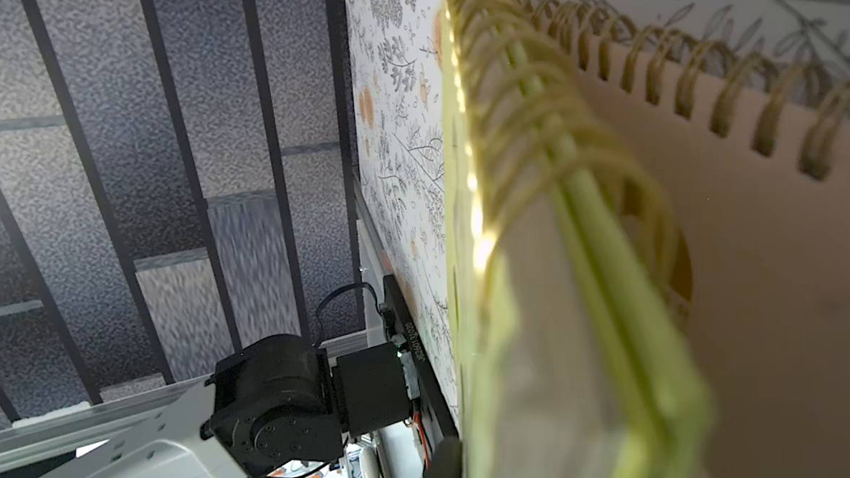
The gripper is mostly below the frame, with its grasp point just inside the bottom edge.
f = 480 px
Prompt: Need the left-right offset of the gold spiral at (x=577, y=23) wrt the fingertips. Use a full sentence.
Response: To line the gripper up with the gold spiral at (x=577, y=23), it needs to move 2.3 cm right.

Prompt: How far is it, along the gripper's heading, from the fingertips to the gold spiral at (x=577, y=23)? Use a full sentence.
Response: Along the tool axis, the gold spiral at (x=577, y=23) sits beyond the tool tip by 7.6 cm.

